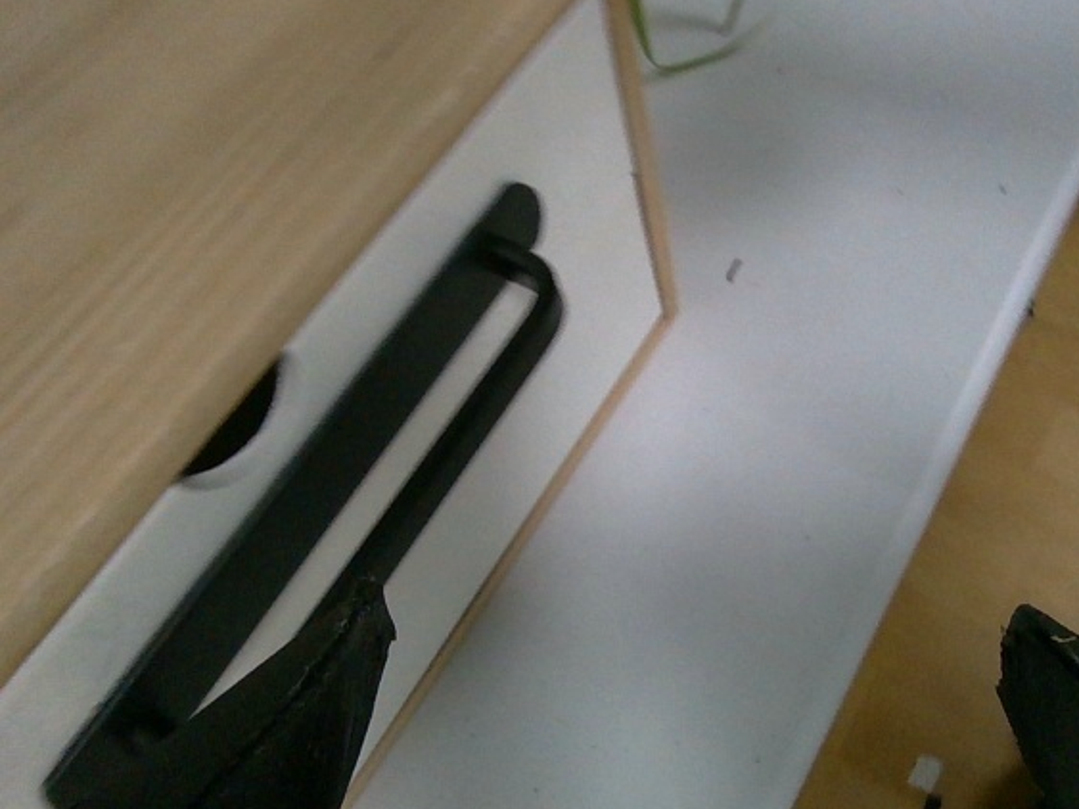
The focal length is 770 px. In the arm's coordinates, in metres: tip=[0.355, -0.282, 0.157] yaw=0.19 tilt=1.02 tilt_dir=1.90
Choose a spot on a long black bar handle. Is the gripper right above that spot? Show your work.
Long black bar handle: pixel (445, 449)
Where the gripper would land: (745, 760)
Offset right in the image ≈ -0.073 m
Offset up in the image ≈ 0.067 m
Image right, in the arm's axes = (cos(yaw), sin(yaw)) = (cos(0.19), sin(0.19)) = (0.982, 0.189)
Image up, in the arm's axes = (-sin(yaw), cos(yaw)) = (-0.189, 0.982)
Move = offset right · image right + offset up · image up = -0.073 · (0.982, 0.189) + 0.067 · (-0.189, 0.982) = (-0.084, 0.052) m
Target = tip + move = (0.355, -0.282) + (-0.084, 0.052) = (0.271, -0.230) m
Length of the move = √((-0.084)² + 0.052²) = 0.099 m
Lined up (within 0.02 m)? 0.099 ≥ 0.02, so no
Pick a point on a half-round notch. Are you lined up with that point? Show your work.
Half-round notch: pixel (240, 428)
Where the gripper would land: (745, 760)
Offset right in the image ≈ -0.114 m
Offset up in the image ≈ 0.060 m
Image right, in the arm's axes = (cos(yaw), sin(yaw)) = (cos(0.19), sin(0.19)) = (0.982, 0.189)
Image up, in the arm's axes = (-sin(yaw), cos(yaw)) = (-0.189, 0.982)
Move = offset right · image right + offset up · image up = -0.114 · (0.982, 0.189) + 0.060 · (-0.189, 0.982) = (-0.123, 0.037) m
Target = tip + move = (0.355, -0.282) + (-0.123, 0.037) = (0.232, -0.245) m
Length of the move = √((-0.123)² + 0.037²) = 0.128 m
Lined up (within 0.02 m)? 0.128 ≥ 0.02, so no
